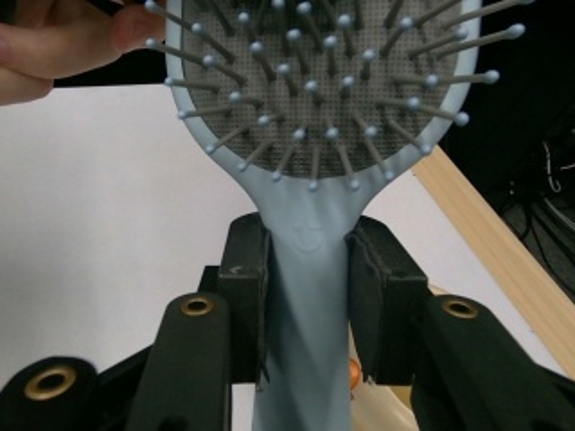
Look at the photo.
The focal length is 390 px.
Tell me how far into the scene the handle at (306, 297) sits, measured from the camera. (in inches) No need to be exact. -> 3
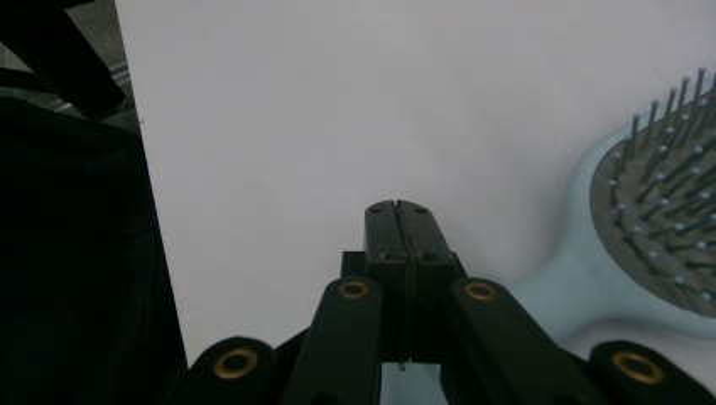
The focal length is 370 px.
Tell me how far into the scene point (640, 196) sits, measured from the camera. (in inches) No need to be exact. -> 4
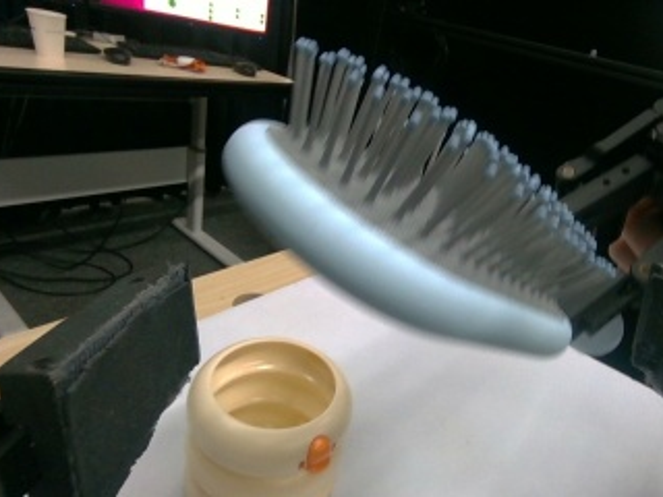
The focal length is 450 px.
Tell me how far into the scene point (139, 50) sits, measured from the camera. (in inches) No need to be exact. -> 54
